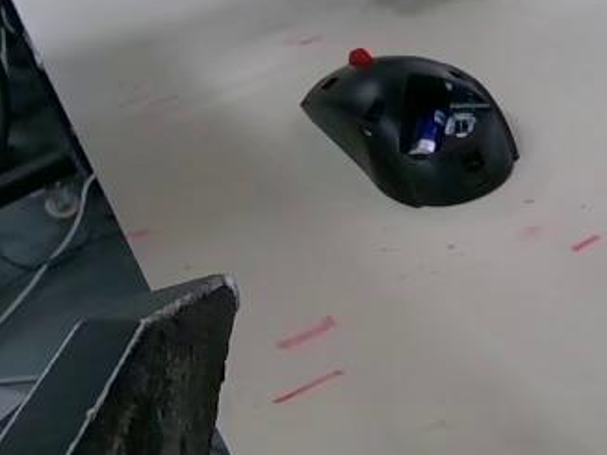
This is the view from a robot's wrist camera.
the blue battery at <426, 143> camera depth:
27.6 cm
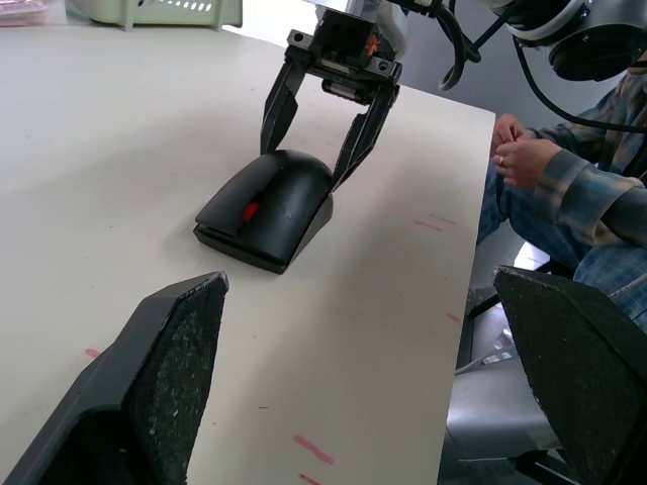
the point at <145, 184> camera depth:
26.1 cm
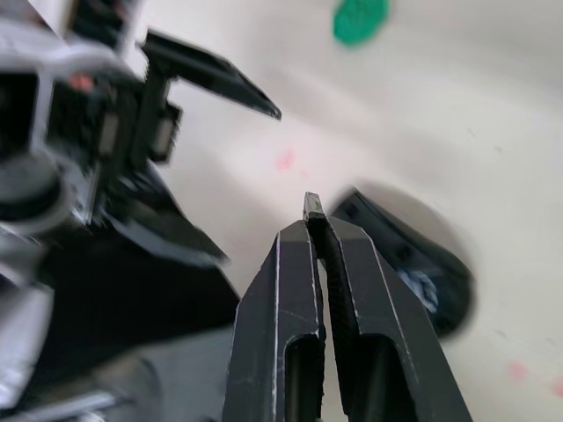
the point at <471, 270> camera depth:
18.4 cm
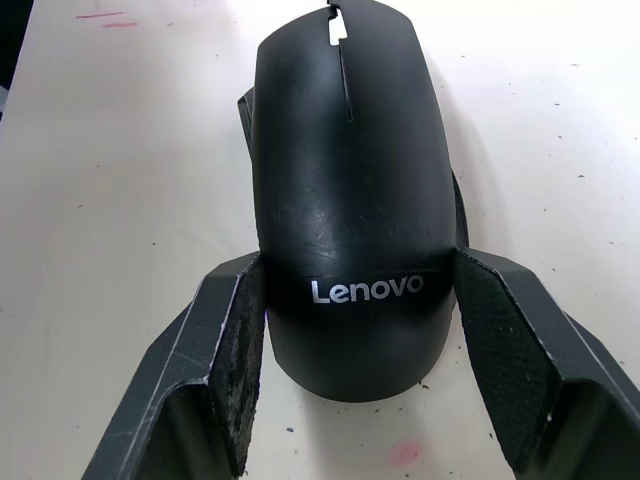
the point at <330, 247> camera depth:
8.9 cm
